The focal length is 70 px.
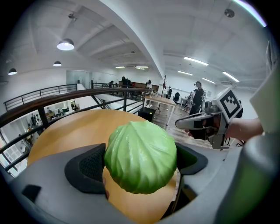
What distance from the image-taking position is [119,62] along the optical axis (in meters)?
6.08

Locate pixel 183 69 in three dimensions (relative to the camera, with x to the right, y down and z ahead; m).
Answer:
(4.088, -3.965, 4.973)

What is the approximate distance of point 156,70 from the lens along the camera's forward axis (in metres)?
3.60

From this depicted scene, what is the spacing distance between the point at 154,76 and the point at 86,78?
6707 millimetres

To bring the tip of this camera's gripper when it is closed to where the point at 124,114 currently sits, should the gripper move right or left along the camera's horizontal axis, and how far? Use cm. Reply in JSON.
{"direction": "left", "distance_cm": 18.6}

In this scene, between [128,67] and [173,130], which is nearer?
[173,130]

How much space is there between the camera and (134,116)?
2.397 ft

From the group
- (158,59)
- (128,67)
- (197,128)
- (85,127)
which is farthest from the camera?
(128,67)

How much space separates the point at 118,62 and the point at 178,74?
254.19 inches

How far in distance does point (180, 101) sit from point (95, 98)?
8415mm

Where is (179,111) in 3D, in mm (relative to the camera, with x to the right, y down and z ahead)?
(2737, -20, 4208)

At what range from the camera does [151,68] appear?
6.03 m

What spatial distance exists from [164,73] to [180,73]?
5.294 feet

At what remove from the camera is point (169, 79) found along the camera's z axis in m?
6.09

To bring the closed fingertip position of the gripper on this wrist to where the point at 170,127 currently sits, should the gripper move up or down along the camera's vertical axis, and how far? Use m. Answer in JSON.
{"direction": "down", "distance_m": 0.494}

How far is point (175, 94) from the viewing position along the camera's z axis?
628.0 centimetres

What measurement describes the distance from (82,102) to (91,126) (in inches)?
153.07

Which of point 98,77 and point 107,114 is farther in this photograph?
point 98,77

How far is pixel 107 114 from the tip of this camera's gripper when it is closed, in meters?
0.66

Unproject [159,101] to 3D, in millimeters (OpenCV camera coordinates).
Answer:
(601, -325, 2010)

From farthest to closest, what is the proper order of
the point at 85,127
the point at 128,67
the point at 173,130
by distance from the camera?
the point at 128,67
the point at 173,130
the point at 85,127

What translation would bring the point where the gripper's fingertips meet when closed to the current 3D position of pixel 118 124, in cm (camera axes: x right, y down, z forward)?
(-19.8, 5.5, 44.3)

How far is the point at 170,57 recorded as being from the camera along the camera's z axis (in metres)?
3.79

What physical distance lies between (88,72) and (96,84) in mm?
1383

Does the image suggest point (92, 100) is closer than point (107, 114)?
No

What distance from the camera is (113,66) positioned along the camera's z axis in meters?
6.78

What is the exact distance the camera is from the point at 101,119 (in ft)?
1.85
